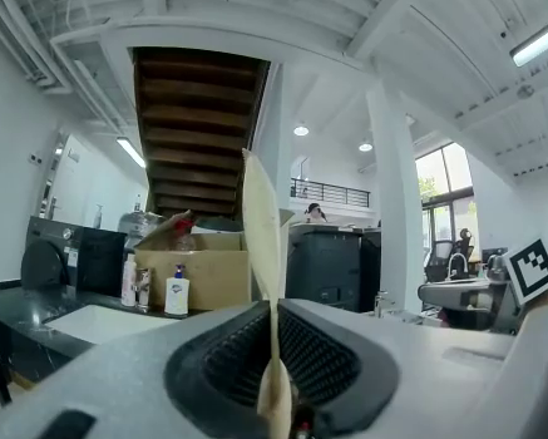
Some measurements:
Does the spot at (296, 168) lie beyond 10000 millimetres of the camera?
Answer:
Nope.
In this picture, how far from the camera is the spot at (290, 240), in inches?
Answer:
55.0 inches.
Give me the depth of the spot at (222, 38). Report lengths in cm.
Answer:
105.5 centimetres.
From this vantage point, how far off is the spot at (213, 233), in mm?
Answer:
1307 millimetres.
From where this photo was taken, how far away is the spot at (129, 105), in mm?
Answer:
1860 millimetres.
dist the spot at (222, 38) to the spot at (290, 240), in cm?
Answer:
164.7 centimetres.
